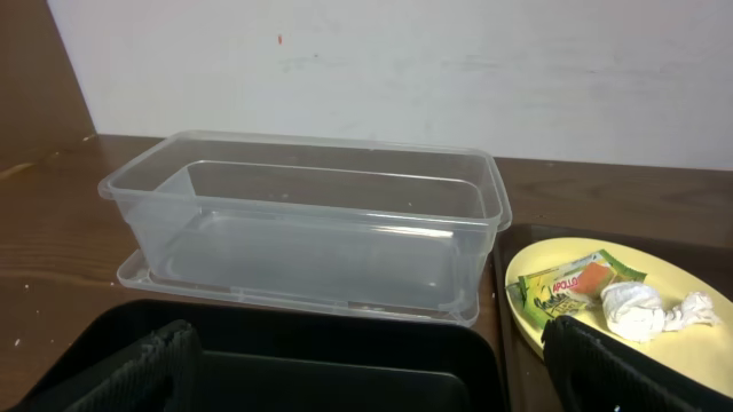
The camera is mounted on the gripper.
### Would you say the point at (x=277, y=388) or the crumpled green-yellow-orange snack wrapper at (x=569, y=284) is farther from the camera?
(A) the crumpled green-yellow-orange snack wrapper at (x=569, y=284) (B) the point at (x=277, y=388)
A

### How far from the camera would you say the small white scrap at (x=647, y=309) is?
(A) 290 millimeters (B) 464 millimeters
A

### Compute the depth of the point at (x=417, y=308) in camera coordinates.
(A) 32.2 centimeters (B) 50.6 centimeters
A

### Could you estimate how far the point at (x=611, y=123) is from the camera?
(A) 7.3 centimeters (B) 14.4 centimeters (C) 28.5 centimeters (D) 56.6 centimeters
D

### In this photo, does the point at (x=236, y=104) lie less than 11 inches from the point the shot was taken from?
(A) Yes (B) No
B

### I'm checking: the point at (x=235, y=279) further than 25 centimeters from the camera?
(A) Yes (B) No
A

